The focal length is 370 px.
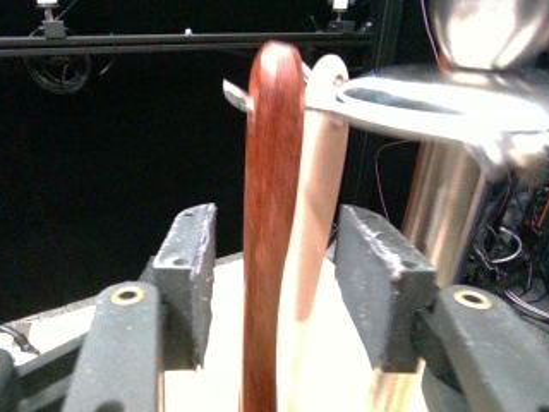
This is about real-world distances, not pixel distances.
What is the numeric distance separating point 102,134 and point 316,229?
3.311 feet

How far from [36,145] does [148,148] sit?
0.30 meters

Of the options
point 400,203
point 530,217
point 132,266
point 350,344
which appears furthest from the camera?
point 530,217

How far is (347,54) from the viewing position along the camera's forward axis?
135.0cm

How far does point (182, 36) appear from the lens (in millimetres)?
967

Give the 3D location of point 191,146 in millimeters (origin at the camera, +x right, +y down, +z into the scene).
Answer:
(-267, -189, 1176)

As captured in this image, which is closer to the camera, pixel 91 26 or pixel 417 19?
pixel 91 26

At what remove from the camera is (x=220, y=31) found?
1.09 meters

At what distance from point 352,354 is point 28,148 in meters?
0.93

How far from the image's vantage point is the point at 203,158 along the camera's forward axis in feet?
3.99

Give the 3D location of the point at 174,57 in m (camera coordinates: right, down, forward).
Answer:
(-0.286, -0.422, 1.035)

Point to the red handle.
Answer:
(270,215)

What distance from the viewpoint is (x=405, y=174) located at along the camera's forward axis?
146.9 centimetres

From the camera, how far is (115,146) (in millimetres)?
1046

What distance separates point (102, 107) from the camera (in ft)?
3.23

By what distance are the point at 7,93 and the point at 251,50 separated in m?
0.66

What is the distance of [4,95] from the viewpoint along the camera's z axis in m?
0.85

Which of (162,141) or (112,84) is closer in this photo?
(112,84)
